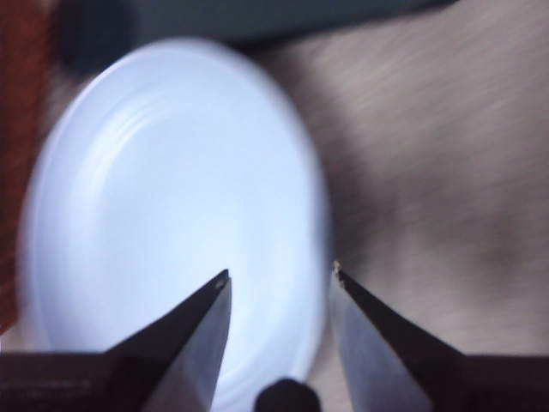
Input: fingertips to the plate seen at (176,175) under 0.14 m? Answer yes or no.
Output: yes
